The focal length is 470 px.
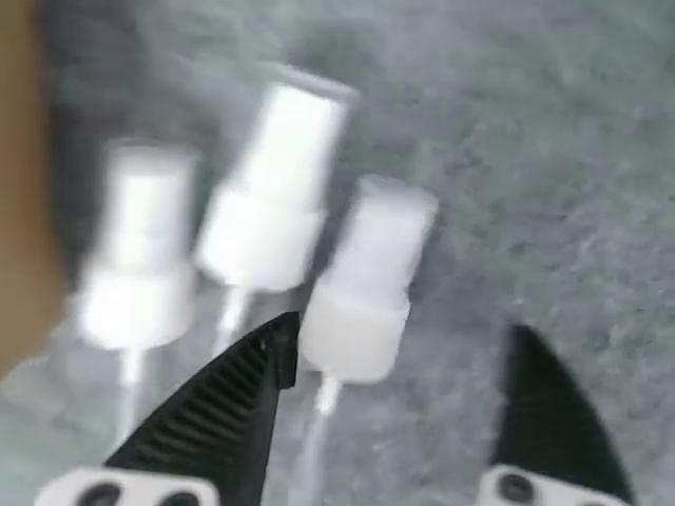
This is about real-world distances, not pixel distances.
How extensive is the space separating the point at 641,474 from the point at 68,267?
17.7 cm

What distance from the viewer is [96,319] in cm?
10.8

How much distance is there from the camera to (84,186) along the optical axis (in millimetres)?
116

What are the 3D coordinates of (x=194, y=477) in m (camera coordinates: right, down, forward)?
(-0.026, 0.038, 0.080)

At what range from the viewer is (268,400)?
0.343 ft

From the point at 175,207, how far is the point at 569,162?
3.48 inches

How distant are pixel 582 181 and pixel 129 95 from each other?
105 mm

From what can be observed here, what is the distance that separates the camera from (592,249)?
0.383ft

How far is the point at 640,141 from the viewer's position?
0.11 meters

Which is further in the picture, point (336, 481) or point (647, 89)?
point (336, 481)

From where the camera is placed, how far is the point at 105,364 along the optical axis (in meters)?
0.14

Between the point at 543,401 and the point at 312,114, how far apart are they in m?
0.07

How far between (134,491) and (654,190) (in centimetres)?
12.2

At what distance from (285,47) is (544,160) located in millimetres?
63

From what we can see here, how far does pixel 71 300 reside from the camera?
12.8cm

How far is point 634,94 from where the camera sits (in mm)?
103

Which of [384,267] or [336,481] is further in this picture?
[336,481]

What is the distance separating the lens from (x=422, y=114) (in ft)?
0.35

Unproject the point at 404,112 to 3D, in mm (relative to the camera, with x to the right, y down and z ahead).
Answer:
(13, -32, 106)

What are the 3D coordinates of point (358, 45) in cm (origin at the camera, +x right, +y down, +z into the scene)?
(0.2, -4.4, 10.1)
